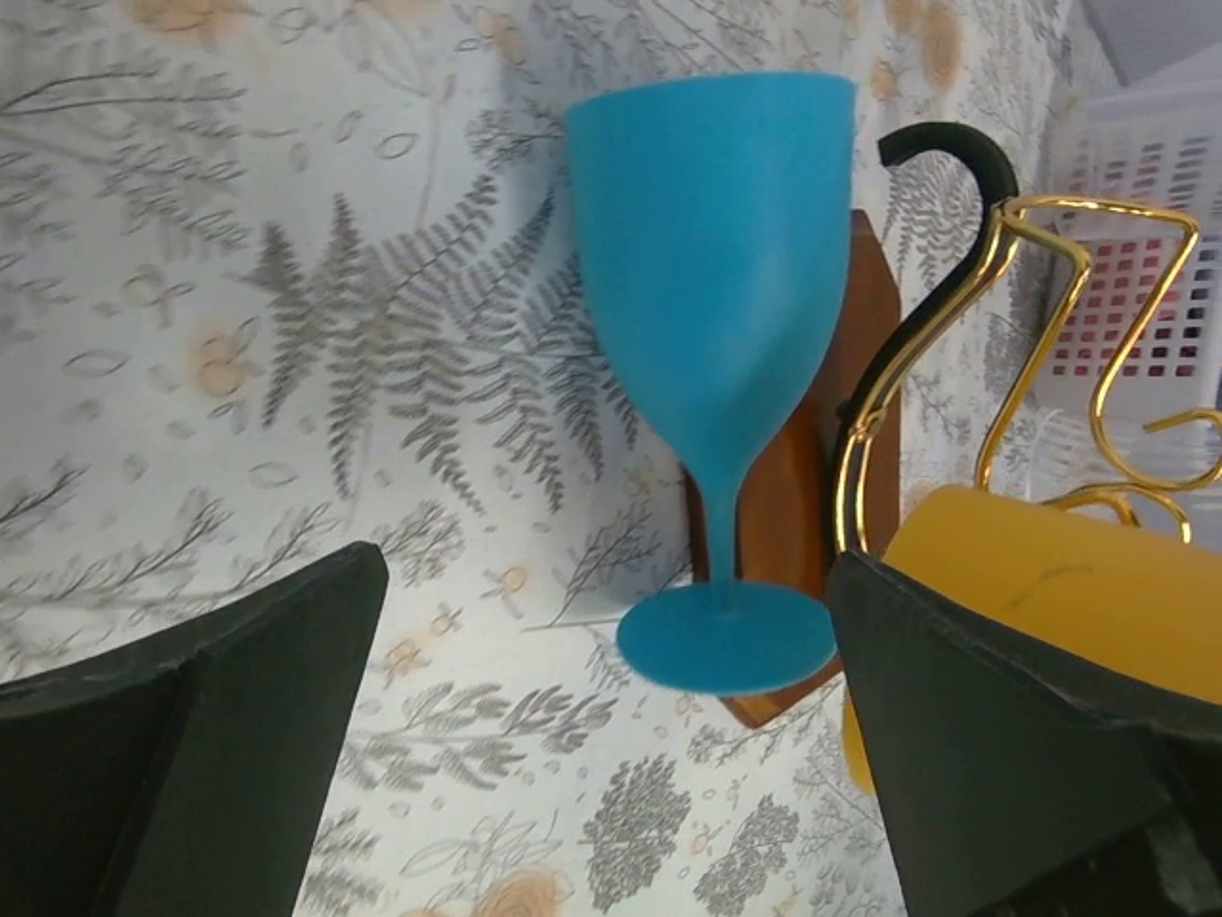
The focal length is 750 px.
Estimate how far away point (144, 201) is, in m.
0.16
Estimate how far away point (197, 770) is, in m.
0.09
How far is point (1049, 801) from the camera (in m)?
0.07
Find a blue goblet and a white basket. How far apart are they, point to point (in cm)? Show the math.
Blue goblet: pixel (711, 180), depth ≈ 17.3 cm
White basket: pixel (1148, 148), depth ≈ 42.5 cm
Offset across the image ≈ 31.0 cm
Depth offset = 42.5 − 17.3 = 25.2 cm
Straight-line distance = √(offset across the image² + depth offset²) = √(31.0² + 25.2²) = 40.0 cm
